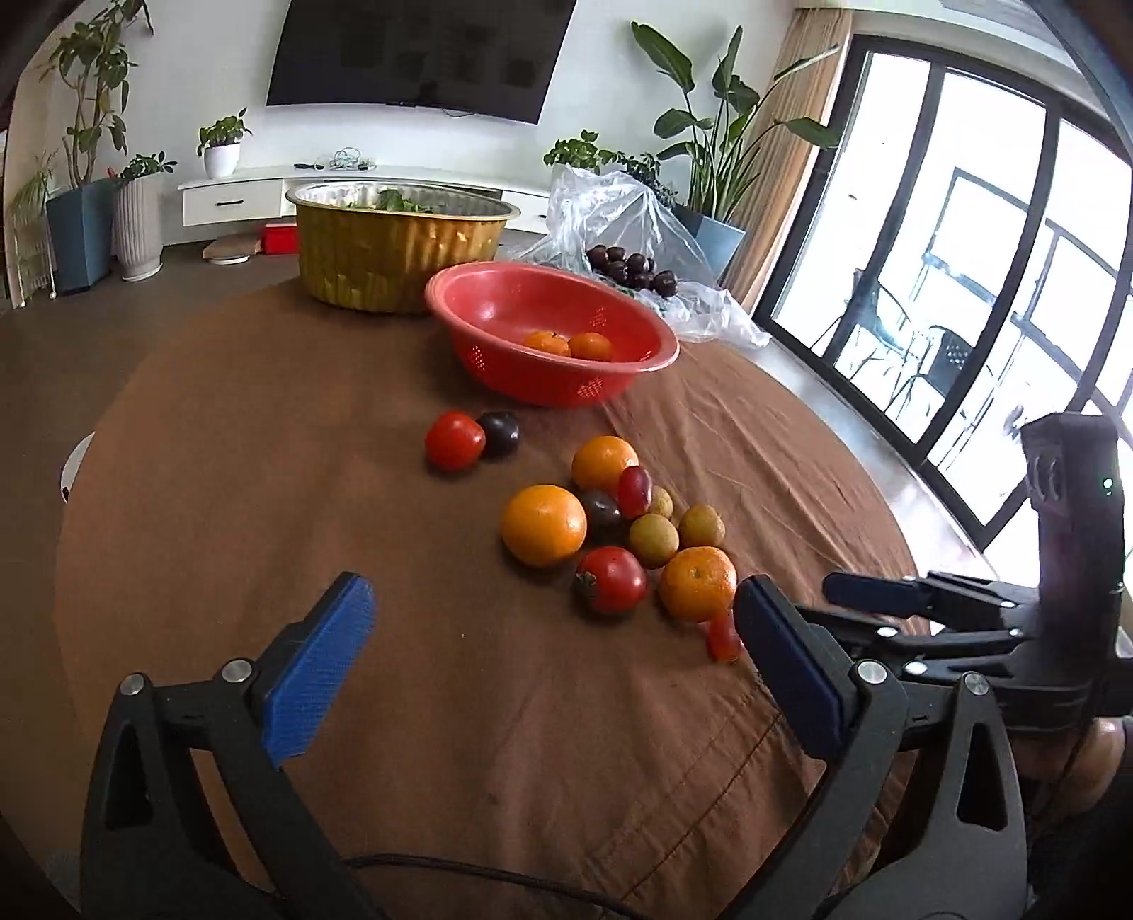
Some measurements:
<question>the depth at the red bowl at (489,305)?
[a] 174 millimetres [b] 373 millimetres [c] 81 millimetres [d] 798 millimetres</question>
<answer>b</answer>
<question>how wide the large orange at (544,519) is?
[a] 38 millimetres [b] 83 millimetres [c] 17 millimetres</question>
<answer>a</answer>
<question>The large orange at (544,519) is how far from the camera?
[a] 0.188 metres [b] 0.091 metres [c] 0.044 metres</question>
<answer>a</answer>
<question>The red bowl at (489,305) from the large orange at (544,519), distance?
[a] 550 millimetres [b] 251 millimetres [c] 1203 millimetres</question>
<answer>b</answer>
